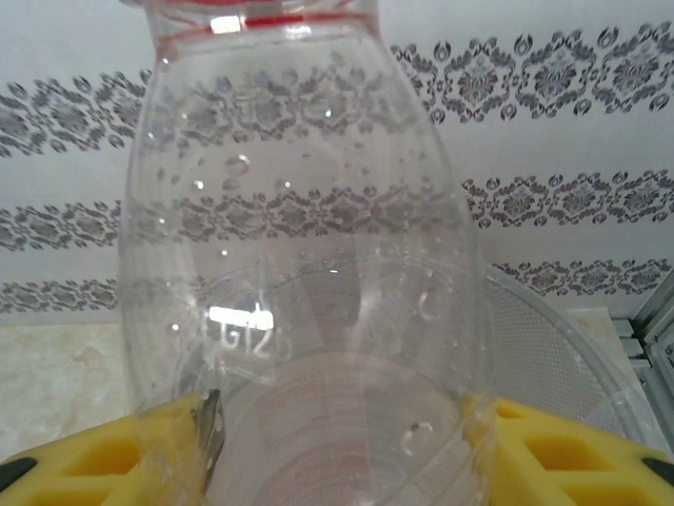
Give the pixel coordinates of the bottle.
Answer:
(305,265)

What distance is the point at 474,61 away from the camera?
32.1cm

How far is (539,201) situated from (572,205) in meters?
0.035

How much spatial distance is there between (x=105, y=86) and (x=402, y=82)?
0.826 feet

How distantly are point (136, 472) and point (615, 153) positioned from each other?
0.445 metres

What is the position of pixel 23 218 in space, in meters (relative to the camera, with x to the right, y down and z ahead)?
(-0.361, -0.045, 0.472)

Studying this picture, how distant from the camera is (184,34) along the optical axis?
325 millimetres

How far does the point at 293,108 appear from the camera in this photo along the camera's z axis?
35.1 centimetres

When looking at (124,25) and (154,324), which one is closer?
(124,25)

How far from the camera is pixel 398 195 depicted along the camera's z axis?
1.275ft

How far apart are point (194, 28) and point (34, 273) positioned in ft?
1.388

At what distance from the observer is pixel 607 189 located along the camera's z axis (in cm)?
40.9

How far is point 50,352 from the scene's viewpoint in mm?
613

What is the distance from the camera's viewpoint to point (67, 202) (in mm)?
451

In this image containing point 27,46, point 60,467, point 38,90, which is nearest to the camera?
point 60,467

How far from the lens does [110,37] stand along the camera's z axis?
0.319 metres

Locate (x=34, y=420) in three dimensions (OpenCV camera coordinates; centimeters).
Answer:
(-40.4, 21.7, 54.7)

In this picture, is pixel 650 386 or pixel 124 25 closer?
pixel 124 25
